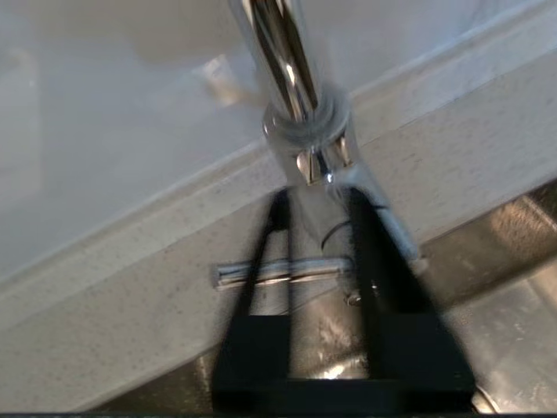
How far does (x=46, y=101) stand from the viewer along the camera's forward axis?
0.655ft

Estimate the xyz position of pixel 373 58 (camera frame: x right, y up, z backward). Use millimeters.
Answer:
(64, 101, -253)

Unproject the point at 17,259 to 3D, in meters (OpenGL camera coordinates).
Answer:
(-0.188, -0.036, -0.272)

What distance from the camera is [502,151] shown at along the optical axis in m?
0.271

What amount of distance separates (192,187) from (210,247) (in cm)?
5.2

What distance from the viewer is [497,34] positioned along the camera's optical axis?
268 mm

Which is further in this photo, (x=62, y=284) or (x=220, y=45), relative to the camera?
(x=62, y=284)

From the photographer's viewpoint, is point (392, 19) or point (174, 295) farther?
point (174, 295)

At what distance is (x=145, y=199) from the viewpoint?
273 mm

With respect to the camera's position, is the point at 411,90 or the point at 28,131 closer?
the point at 28,131

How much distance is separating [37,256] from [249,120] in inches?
7.25

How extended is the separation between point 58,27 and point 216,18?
7.5 cm

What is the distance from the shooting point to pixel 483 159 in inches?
10.72

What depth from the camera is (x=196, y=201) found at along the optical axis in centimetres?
28.9

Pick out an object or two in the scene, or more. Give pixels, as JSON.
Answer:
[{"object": "thin side lever", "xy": [281, 271]}]

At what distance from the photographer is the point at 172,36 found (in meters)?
0.196

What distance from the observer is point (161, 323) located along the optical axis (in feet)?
0.915

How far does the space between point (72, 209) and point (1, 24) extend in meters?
0.120
